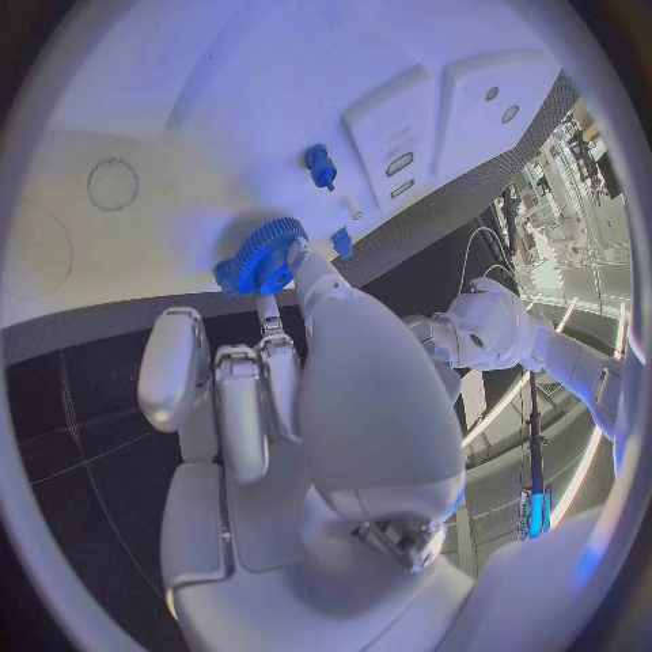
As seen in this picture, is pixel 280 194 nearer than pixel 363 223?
Yes

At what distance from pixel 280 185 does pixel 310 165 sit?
0.072 ft

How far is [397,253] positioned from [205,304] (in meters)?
0.415

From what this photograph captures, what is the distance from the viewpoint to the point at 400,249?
1.290 feet

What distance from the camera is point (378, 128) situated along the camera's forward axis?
75mm

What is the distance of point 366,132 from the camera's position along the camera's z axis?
0.250 feet

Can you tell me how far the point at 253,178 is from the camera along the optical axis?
83 millimetres

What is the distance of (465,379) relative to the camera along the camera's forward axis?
2.885 ft

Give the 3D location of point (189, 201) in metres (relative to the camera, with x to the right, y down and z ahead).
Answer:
(-0.068, -0.051, 0.072)

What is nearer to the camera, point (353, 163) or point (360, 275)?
point (353, 163)

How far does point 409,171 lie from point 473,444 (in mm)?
3700

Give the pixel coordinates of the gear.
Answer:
[260,257]

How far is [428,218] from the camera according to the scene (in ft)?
0.894

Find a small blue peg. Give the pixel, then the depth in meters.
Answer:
(321,166), 0.084 meters

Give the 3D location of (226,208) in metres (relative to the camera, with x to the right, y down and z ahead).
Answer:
(-0.056, -0.055, 0.091)

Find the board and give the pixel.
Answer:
(272,82)

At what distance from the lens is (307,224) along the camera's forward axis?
15.3 cm

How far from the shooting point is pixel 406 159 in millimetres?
106

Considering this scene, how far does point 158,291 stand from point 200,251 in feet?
0.165

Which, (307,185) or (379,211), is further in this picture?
(379,211)
